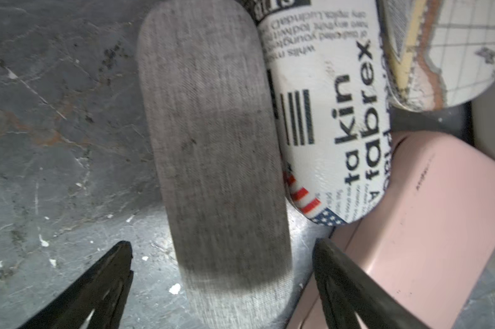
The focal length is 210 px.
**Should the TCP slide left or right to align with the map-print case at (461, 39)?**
Horizontally, the map-print case at (461, 39) is offset from the gripper to the right.

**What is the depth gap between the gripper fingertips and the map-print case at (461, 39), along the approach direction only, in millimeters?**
Moving straight along its axis, the tool tip reaches the level of the map-print case at (461, 39) after 48 millimeters.

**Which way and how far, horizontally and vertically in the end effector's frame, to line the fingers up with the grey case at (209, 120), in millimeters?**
In the gripper frame, pointing the fingers straight at the grey case at (209, 120) calls for a shift of 6 millimeters left and 52 millimeters up.

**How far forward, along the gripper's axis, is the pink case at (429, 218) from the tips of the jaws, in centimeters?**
For the fingertips to be even with the pink case at (429, 218), the arm must advance 1.9 centimeters.

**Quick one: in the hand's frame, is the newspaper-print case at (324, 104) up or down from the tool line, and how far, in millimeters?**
For the arm to point straight at the newspaper-print case at (324, 104), its up/down shift in the end effector's frame is 58 millimeters up.

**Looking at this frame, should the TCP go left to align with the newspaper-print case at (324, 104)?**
no

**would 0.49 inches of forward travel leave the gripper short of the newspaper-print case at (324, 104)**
yes

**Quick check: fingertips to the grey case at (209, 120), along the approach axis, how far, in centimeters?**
Counting only the direction the gripper points, the grey case at (209, 120) is ahead of the jaw tips by 2.5 centimeters.

